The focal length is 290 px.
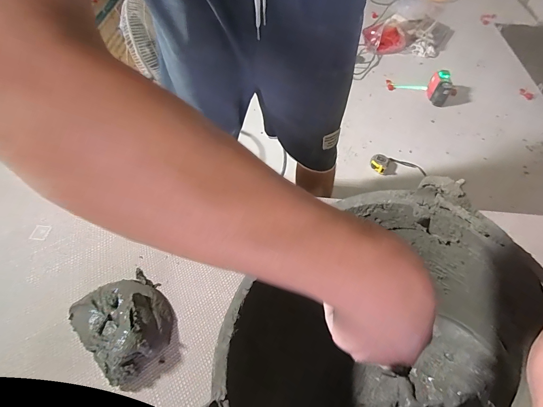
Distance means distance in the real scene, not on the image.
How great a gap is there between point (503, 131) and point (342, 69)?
1100 mm

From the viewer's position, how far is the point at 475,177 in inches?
45.02

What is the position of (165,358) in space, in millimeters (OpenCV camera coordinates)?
(-185, 270, 502)

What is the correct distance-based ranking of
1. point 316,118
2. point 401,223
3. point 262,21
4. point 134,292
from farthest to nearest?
point 316,118, point 134,292, point 262,21, point 401,223

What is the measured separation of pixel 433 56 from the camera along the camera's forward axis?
5.070 feet

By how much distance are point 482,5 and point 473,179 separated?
5.531 feet

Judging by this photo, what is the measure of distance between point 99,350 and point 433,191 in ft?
1.83

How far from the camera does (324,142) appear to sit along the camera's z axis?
642 mm

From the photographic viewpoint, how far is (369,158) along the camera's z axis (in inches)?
45.96

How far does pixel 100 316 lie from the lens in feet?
1.67

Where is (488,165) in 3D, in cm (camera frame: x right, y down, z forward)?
(87.2, -15.2, 115.6)

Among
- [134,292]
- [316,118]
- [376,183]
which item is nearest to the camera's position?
[134,292]

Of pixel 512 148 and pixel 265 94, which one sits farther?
pixel 512 148

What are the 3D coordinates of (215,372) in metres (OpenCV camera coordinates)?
(-0.064, 0.193, 0.331)

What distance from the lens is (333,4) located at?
46.5cm

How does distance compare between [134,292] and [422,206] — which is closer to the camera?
[422,206]

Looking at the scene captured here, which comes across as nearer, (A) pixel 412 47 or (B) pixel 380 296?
(B) pixel 380 296

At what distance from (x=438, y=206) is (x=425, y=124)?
3.829ft

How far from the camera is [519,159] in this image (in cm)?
117.1

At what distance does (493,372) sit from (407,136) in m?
1.06

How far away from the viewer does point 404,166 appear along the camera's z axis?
1.14 metres

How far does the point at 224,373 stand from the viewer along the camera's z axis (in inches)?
12.92

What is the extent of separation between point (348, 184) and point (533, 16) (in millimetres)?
1802
